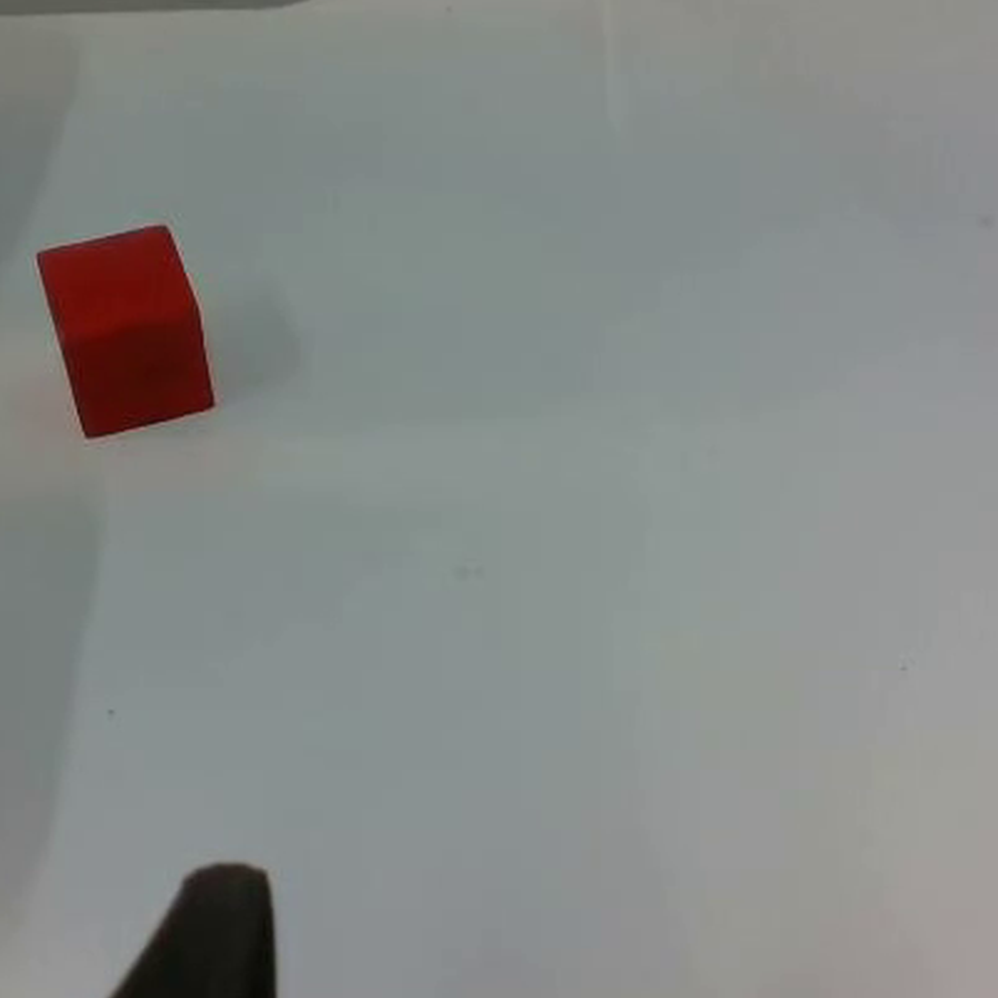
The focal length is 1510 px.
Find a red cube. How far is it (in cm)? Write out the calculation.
Position in the image: (125, 328)
Edge pixels: (106, 237), (152, 422)
Apparent size = √((152 - 106)² + (422 - 237)²) = 191 px
True size ≈ 6.7 cm
Distance from the camera = focal length × true size / apparent size = 1510 × 6.7 / 191 = 53.0 cm
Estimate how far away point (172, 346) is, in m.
0.52
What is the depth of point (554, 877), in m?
0.42
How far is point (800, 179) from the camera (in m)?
0.62
